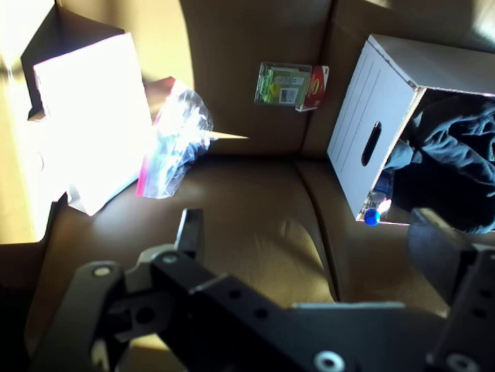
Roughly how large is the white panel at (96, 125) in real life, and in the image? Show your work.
Actual size ≈ 31.1 cm
Endpoints: (84, 45), (108, 200)
Size in the image = √((108 - 84)² + (200 - 45)²) = 157 px
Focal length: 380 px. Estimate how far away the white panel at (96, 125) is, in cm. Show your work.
Depth = focal length · actual size / size in the image = 380 · 31.1 / 157 = 75.3 cm
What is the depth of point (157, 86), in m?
0.842
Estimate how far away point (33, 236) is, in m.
0.716
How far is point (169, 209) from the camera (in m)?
0.832
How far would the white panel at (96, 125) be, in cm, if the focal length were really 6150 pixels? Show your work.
Depth = focal length · actual size / size in the image = 6150 · 31.1 / 157 = 1218.2 cm
